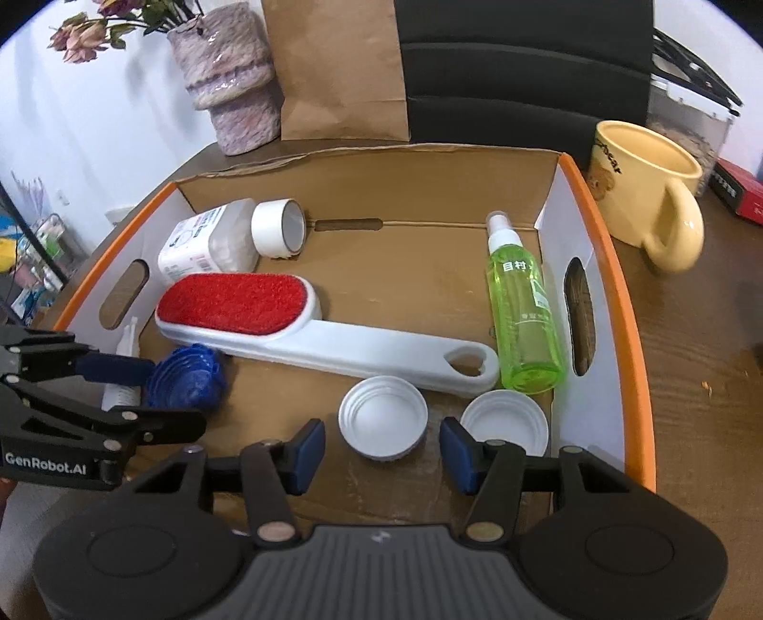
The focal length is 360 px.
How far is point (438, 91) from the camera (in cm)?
29.5
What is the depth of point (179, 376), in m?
0.190
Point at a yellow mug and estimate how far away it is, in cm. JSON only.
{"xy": [649, 191], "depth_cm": 18.0}
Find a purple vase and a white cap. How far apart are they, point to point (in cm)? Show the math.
Purple vase: at (229, 81), depth ≈ 34.7 cm
White cap: at (383, 418), depth ≈ 15.5 cm
Gap in the image plane ≈ 43.8 cm
Depth gap = 34.7 − 15.5 = 19.2 cm
Total distance = √(gap in the image plane² + depth gap²) = √(43.8² + 19.2²) = 47.8 cm
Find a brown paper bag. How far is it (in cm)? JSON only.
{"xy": [339, 67], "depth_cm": 33.1}
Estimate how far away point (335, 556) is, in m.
0.050
